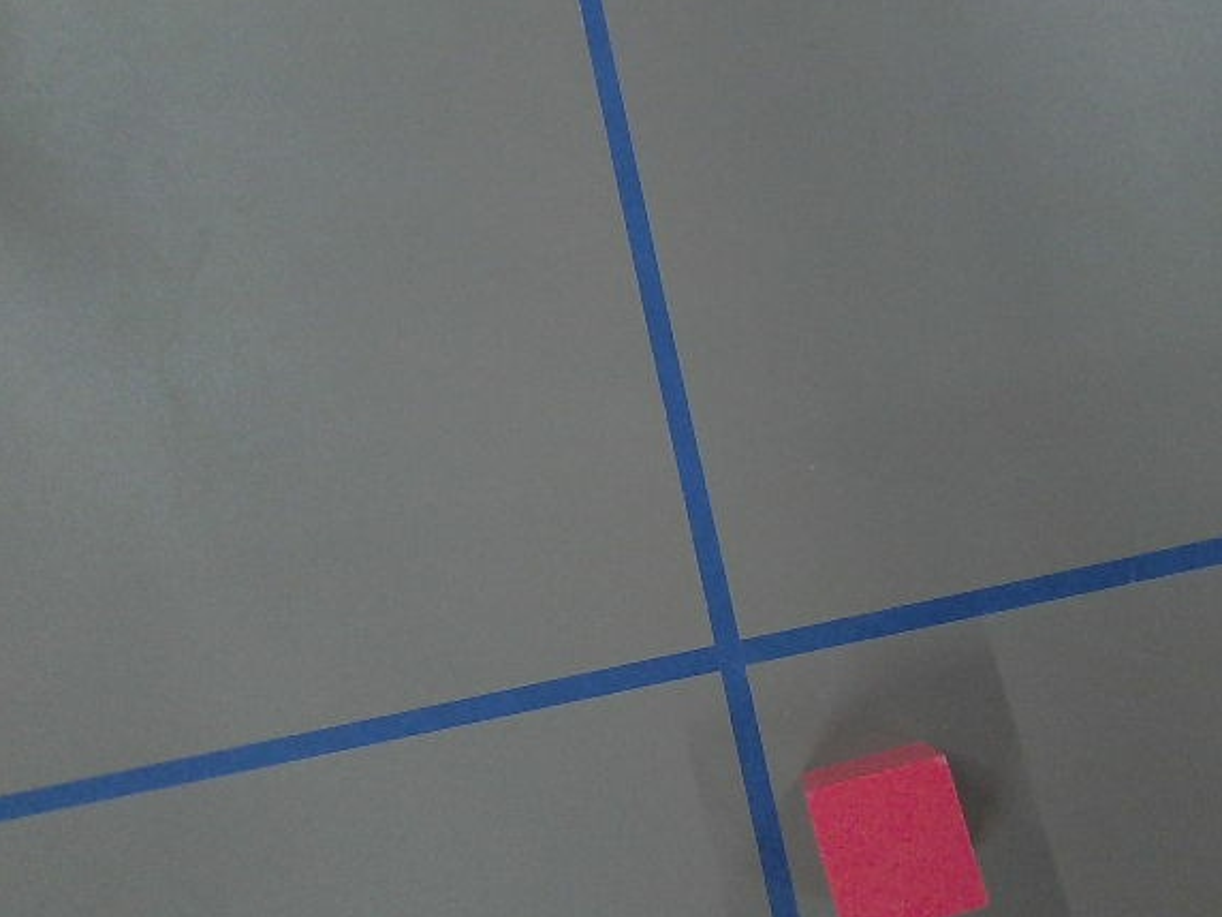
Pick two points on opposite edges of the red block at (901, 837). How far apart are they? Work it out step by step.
Real size ≈ 4.8 cm
Edge pixels: (824, 860), (964, 820)
Apparent size = √((964 - 824)² + (860 - 820)²) = 146 px
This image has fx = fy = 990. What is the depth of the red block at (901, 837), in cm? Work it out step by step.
Distance from the camera = focal length × real size / apparent size = 990 × 4.8 / 146 = 32.5 cm
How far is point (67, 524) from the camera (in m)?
0.432
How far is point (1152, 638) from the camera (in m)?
0.385
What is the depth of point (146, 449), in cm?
43.4
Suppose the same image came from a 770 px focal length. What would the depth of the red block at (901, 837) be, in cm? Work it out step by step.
Distance from the camera = focal length × real size / apparent size = 770 × 4.8 / 146 = 25.3 cm
